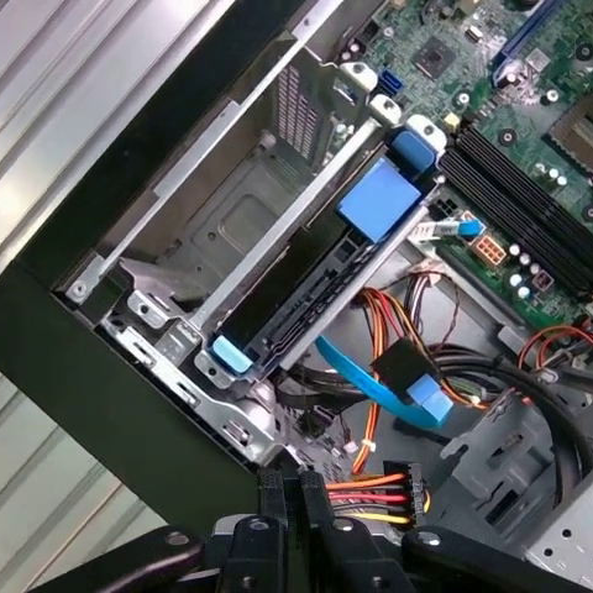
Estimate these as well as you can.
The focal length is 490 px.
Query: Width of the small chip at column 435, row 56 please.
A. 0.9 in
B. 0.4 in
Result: A
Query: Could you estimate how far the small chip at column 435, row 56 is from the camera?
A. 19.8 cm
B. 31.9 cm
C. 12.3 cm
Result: B
